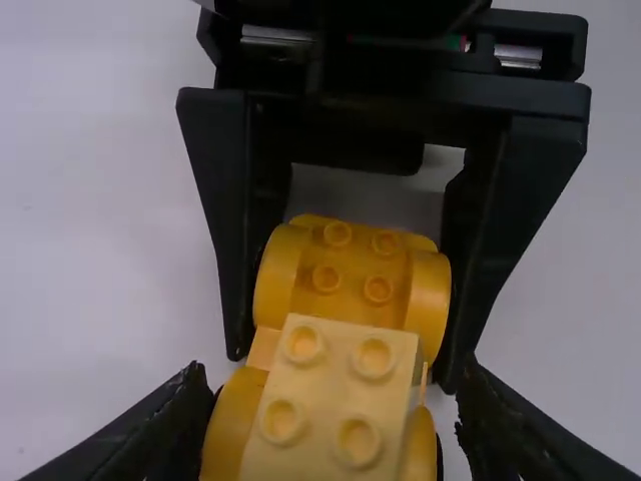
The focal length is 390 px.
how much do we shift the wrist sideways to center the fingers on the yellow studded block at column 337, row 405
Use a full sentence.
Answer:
Centering the tool tip on the yellow studded block at column 337, row 405 calls for a sideways translation of 0.001 metres right.
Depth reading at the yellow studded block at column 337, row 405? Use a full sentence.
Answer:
From the viewpoint of this photo, the yellow studded block at column 337, row 405 is 0.078 metres away.
